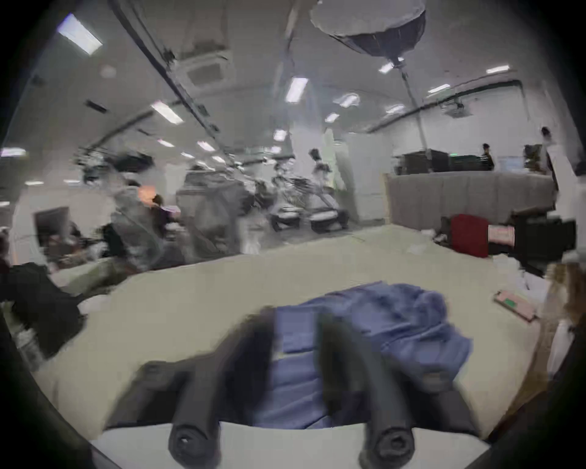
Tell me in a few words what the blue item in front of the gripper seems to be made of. Soft woven fabric
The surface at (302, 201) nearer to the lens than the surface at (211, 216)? No
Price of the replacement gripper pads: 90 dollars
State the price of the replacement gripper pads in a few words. 90 dollars
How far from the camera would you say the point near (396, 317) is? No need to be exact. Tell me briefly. 32 centimeters or so.
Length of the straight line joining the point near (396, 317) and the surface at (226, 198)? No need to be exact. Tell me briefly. My estimate is 108 centimeters.
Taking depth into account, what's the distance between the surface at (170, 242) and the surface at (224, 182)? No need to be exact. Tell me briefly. The distance is about 88 centimeters.
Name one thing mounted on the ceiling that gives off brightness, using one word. Lights
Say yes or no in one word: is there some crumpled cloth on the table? Yes
